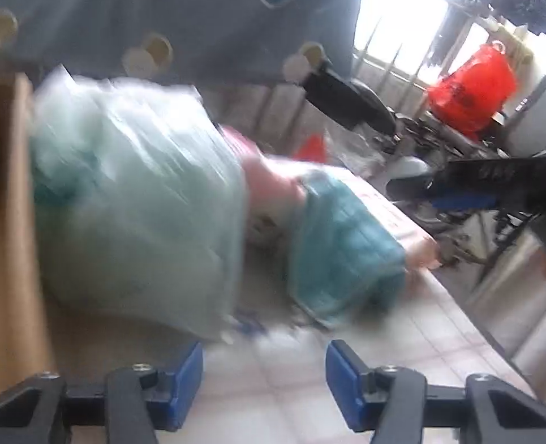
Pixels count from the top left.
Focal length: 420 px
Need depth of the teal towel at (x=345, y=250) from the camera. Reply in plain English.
The distance between the lens and the teal towel at (x=345, y=250) is 427mm.
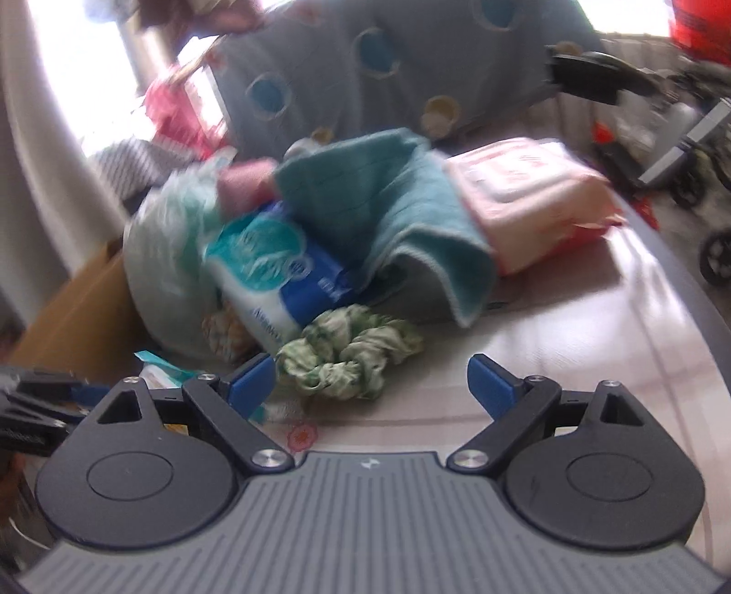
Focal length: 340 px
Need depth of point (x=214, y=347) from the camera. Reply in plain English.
The distance between the lens and point (x=214, y=347) is 251mm.
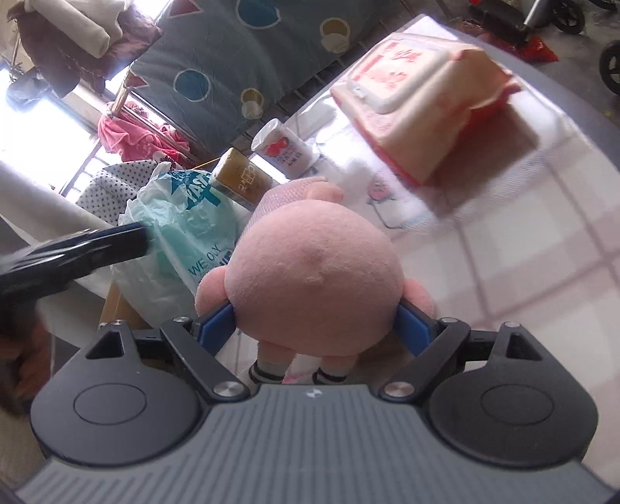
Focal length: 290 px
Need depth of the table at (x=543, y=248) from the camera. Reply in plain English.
The distance between the lens and the table at (x=543, y=248) is 119mm.
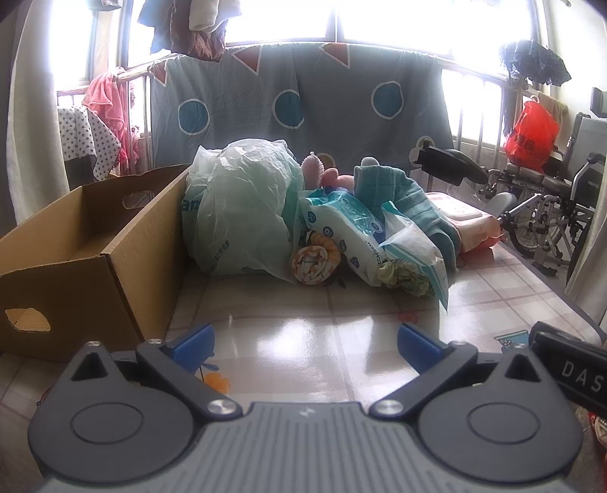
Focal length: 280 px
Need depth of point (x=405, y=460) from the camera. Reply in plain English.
The distance between the lens and point (x=405, y=460) is 44mm.
